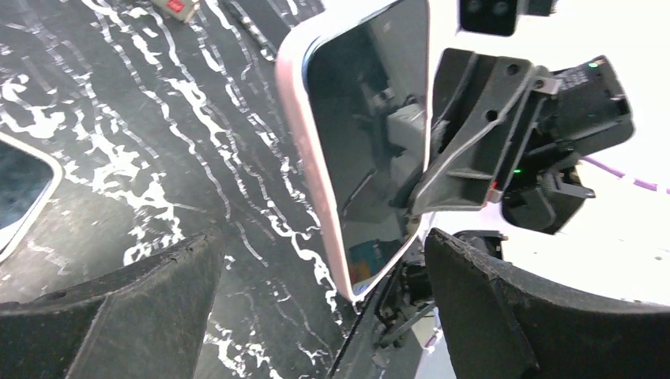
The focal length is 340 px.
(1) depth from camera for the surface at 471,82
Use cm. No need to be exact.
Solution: 23 centimetres
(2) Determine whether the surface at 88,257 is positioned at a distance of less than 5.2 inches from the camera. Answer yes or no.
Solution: no
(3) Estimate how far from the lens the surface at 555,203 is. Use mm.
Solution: 312 millimetres
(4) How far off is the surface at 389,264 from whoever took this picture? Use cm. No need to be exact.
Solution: 20 centimetres
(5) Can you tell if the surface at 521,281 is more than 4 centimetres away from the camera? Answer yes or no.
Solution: yes
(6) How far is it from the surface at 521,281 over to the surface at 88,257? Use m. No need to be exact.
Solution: 0.25 metres
